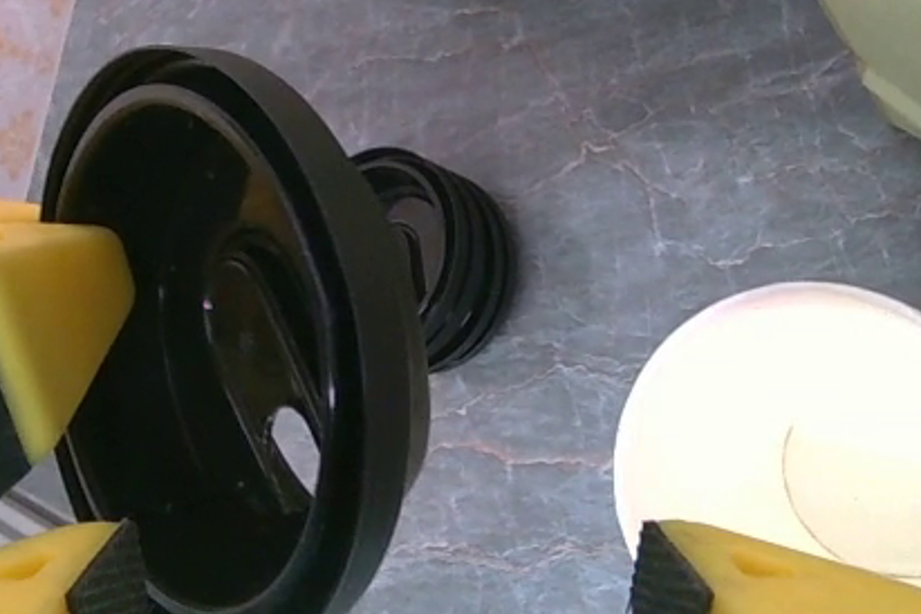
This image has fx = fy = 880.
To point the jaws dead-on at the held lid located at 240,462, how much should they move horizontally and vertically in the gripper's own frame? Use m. Left: 0.025 m and down: 0.032 m.
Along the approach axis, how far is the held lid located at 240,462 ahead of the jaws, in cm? 5.2 cm.
